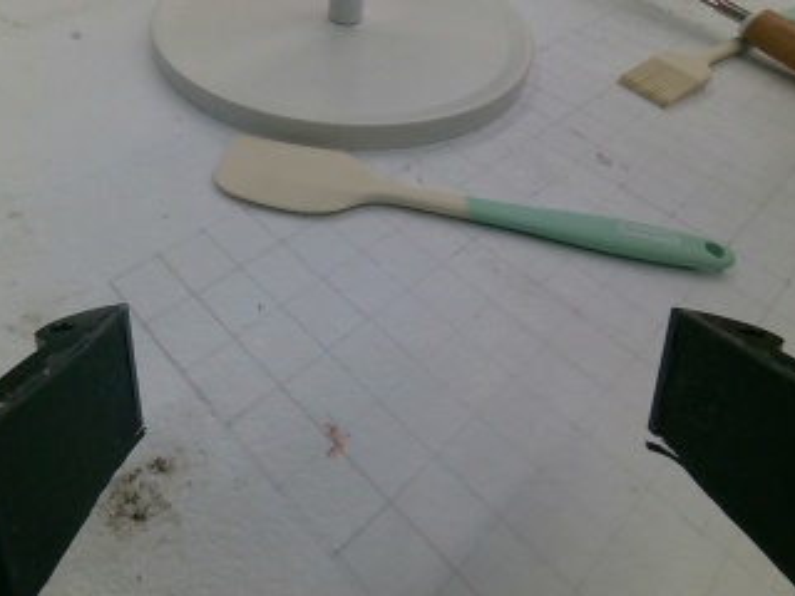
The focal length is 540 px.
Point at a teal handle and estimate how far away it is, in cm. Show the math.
Position in the image: (587, 232)
Endpoints: (468, 207), (734, 260)
Size in the image = sqrt((734 - 468)^2 + (260 - 207)^2) = 271 px
True size ≈ 10.3 cm
Distance = focal length * true size / size in the image = 540 * 10.3 / 271 = 20.5 cm
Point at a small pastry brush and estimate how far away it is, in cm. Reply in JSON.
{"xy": [672, 78], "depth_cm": 29.0}
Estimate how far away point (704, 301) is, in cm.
20.0
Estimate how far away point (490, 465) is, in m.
0.15
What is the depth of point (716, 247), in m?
0.21
